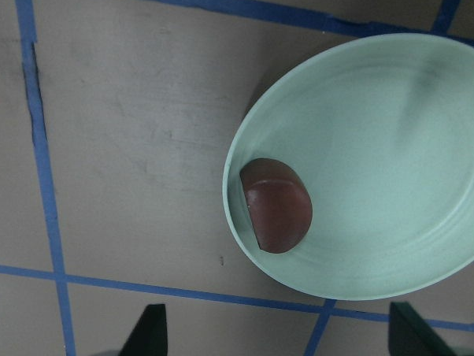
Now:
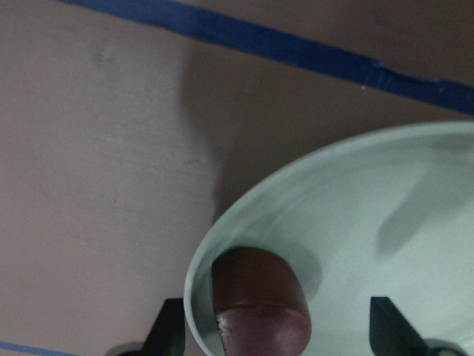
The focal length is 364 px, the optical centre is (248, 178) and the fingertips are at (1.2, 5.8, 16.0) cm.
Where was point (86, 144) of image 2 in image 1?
[153, 92]
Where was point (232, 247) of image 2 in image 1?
[252, 159]
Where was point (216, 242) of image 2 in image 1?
[241, 149]
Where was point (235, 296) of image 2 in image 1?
[257, 179]
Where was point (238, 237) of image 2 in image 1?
[256, 151]
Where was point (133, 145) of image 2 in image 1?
[183, 89]
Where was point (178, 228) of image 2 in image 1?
[214, 152]
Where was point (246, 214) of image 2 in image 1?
[259, 129]
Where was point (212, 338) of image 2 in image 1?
[246, 235]
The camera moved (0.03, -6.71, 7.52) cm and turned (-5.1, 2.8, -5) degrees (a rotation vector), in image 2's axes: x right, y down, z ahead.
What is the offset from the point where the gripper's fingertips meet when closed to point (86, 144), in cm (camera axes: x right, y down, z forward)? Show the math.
Same point in image 1: (153, 92)
Lens distortion: small
With the camera's turn undone = (153, 92) rotated by (5.1, -2.8, 5) degrees = (141, 46)
Disparity in y = 46 - 144 = -98 px
Pixels from centre = 46 - 178 = -132 px
Depth = (focal length × move down - pixels from centre × move ahead) / disparity = (364 × (-6.71) - (-132) × 7.52) / (-98) = (-2442.44 - (-992.64)) / (-98) = -1449.8 / (-98) = 14.8 cm
Right of the camera = (x - centre x) × depth / focal length = (86 - 248) × 14.8 / 364 = -6.6 cm
Down from the camera = (y - centre y) × depth / focal length = (144 - 178) × 14.8 / 364 = -1.4 cm
Offset = (right, down, depth) - fingertips = (-6.6, -1.4, 14.8) - (1.2, 5.8, 16.0) = (-7.8, -7.2, -1.2) cm
Between the fingers? no
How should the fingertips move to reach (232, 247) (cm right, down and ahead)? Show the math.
Same point in image 1: (252, 159)
Lens distortion: small
With the camera's turn undone = (252, 159) rotated by (5.1, -2.8, 5) degrees = (237, 126)
Disparity in y = 126 - 247 = -121 px
Pixels from centre = 126 - 178 = -52 px
Depth = (focal length × move down - pixels from centre × move ahead) / disparity = (364 × (-6.71) - (-52) × 7.52) / (-121) = (-2442.44 - (-391.04)) / (-121) = -2051.4 / (-121) = 17.0 cm
Right of the camera = (x - centre x) × depth / focal length = (232 - 248) × 17.0 / 364 = -0.7 cm
Down from the camera = (y - centre y) × depth / focal length = (247 - 178) × 17.0 / 364 = 3.2 cm
Offset = (right, down, depth) - fingertips = (-0.7, 3.2, 17.0) - (1.2, 5.8, 16.0) = (-1.9, -2.6, 1.0) cm
Between the fingers? no
